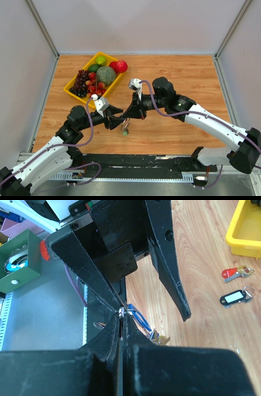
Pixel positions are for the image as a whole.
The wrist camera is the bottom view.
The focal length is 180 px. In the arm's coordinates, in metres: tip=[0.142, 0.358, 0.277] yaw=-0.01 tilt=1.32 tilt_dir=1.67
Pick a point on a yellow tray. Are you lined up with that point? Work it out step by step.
Yellow tray: pixel (252, 247)
Where the gripper would land if it went straight down: (167, 352)
Gap right in the image ≈ 0.182 m
Gap up in the image ≈ 0.168 m
Image right, in the arm's axes = (cos(yaw), sin(yaw)) = (cos(-0.01), sin(-0.01)) = (1.000, -0.010)
Image up, in the arm's axes = (-sin(yaw), cos(yaw)) = (0.010, 1.000)
Move = gap right × image right + gap up × image up = 0.182 × (1.000, -0.010) + 0.168 × (0.010, 1.000) = (0.184, 0.166) m
Target = tip + move = (0.142, 0.358) + (0.184, 0.166) = (0.326, 0.524) m
Distance to move = √(0.184² + 0.166²) = 0.248 m
Lined up (within 0.02 m)? 0.248 ≥ 0.02, so no
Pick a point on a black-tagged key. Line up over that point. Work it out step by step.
Black-tagged key: pixel (235, 297)
Where the gripper would land if it went straight down: (167, 352)
Gap right in the image ≈ 0.147 m
Gap up in the image ≈ 0.096 m
Image right, in the arm's axes = (cos(yaw), sin(yaw)) = (cos(-0.01), sin(-0.01)) = (1.000, -0.010)
Image up, in the arm's axes = (-sin(yaw), cos(yaw)) = (0.010, 1.000)
Move = gap right × image right + gap up × image up = 0.147 × (1.000, -0.010) + 0.096 × (0.010, 1.000) = (0.148, 0.095) m
Target = tip + move = (0.142, 0.358) + (0.148, 0.095) = (0.290, 0.453) m
Distance to move = √(0.148² + 0.095²) = 0.176 m
Lined up already (within 0.02 m)? 0.176 ≥ 0.02, so no
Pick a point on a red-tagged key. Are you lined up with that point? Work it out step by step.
Red-tagged key: pixel (233, 271)
Where the gripper would land if it went straight down: (167, 352)
Gap right in the image ≈ 0.157 m
Gap up in the image ≈ 0.156 m
Image right, in the arm's axes = (cos(yaw), sin(yaw)) = (cos(-0.01), sin(-0.01)) = (1.000, -0.010)
Image up, in the arm's axes = (-sin(yaw), cos(yaw)) = (0.010, 1.000)
Move = gap right × image right + gap up × image up = 0.157 × (1.000, -0.010) + 0.156 × (0.010, 1.000) = (0.159, 0.154) m
Target = tip + move = (0.142, 0.358) + (0.159, 0.154) = (0.301, 0.512) m
Distance to move = √(0.159² + 0.154²) = 0.221 m
Lined up (within 0.02 m)? 0.221 ≥ 0.02, so no
